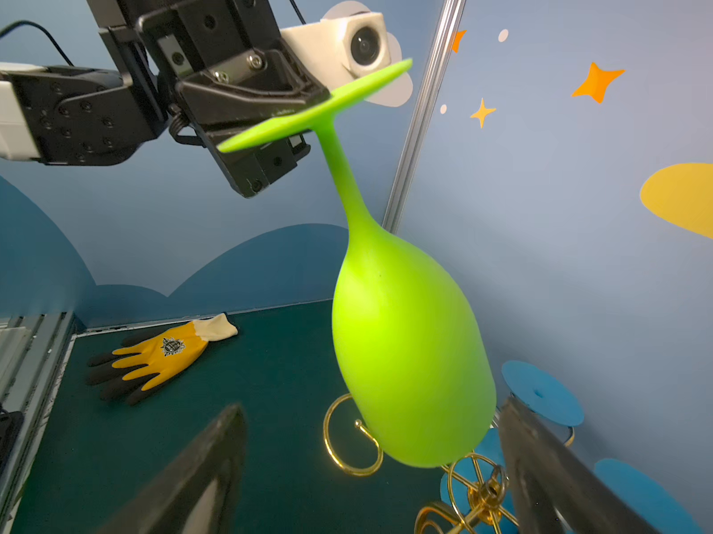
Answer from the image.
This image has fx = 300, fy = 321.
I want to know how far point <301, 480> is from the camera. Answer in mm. roughly 506 millimeters
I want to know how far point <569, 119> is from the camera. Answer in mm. roughly 474 millimeters
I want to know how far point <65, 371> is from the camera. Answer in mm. roughly 564 millimeters
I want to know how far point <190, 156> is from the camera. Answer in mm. roughly 607 millimeters
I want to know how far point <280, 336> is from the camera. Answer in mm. roughly 742 millimeters
